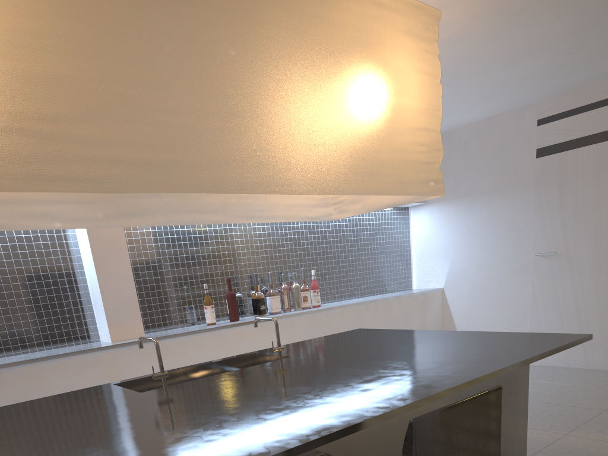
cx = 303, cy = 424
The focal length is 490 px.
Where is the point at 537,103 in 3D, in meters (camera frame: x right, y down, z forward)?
(1.07, -1.47, 2.24)

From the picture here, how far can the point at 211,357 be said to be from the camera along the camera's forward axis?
1997 mm

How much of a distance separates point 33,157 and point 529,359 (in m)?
0.97

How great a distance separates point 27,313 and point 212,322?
2.25ft

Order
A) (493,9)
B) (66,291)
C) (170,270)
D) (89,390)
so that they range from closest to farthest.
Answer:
(89,390)
(493,9)
(66,291)
(170,270)

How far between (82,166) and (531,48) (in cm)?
166

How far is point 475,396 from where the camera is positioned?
2.16ft

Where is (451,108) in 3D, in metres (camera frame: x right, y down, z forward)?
(0.67, -1.43, 2.20)

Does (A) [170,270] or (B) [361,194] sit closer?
(B) [361,194]

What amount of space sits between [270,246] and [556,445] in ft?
5.06

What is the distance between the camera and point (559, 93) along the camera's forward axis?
85.1 inches

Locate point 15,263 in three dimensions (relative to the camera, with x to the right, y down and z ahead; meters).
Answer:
(-1.00, -0.56, 1.69)

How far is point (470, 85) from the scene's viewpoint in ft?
6.35

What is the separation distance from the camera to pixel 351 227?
263 cm

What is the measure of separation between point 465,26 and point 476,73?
1.47 ft

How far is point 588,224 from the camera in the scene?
87.0 inches

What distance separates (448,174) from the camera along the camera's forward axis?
2.66 meters

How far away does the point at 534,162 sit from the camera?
2.32 m

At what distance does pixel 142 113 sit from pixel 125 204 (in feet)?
1.50

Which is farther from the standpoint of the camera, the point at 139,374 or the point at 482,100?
the point at 482,100

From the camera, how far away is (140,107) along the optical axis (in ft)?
2.60

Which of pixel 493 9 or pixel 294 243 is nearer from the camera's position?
pixel 493 9

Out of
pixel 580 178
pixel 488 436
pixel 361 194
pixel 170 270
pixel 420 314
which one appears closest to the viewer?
pixel 488 436
